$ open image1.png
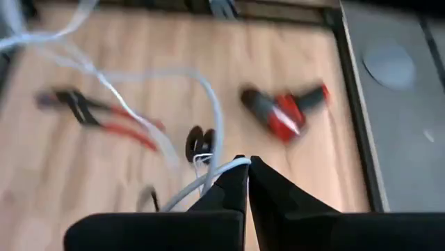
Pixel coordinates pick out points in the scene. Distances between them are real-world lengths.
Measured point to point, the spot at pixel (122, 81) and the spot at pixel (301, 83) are 405 millimetres apart.
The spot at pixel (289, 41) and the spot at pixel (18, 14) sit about 600 millimetres from each other.
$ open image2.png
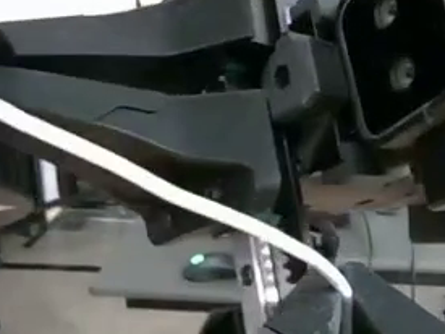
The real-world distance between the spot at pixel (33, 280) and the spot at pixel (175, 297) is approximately 2131 millimetres.
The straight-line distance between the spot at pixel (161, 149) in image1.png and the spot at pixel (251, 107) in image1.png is 198 millimetres.
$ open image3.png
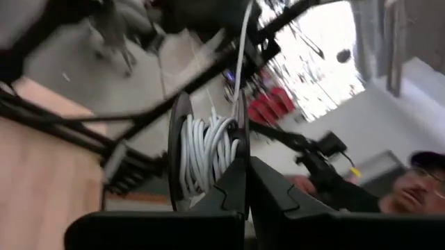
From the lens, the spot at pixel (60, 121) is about 673 millimetres away.
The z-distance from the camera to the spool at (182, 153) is 124 millimetres.
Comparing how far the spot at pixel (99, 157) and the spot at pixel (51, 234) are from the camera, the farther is the spot at pixel (99, 157).
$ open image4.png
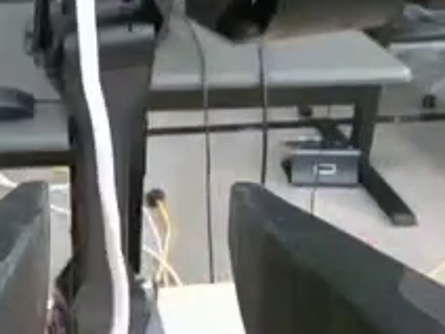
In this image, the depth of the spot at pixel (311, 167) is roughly 2679 millimetres.
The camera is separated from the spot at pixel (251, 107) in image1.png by 461 millimetres.
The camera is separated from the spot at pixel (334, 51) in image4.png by 994 millimetres.
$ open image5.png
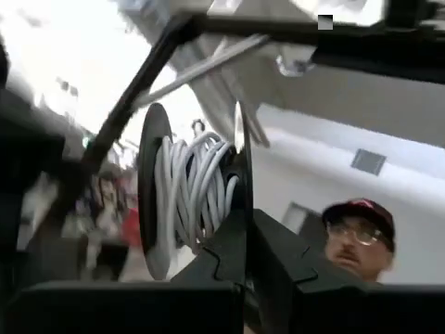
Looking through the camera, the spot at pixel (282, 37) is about 530 millimetres away.
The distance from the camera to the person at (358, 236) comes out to 734 millimetres.
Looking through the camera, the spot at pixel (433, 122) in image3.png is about 2786 millimetres away.
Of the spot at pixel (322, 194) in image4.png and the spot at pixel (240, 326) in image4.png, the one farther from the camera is the spot at pixel (322, 194) in image4.png.
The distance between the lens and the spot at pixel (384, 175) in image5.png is 3217 millimetres.
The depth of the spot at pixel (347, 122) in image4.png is 3000 millimetres.
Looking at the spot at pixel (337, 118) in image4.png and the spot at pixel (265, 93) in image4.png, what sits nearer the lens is the spot at pixel (265, 93) in image4.png.
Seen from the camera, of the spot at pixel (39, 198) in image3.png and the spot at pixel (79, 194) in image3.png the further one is the spot at pixel (79, 194) in image3.png.
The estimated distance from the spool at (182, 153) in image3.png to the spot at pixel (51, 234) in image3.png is 606 millimetres.
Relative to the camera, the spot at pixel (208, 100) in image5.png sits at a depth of 3727 millimetres.
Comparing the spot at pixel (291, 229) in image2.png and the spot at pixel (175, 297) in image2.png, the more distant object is the spot at pixel (175, 297) in image2.png.
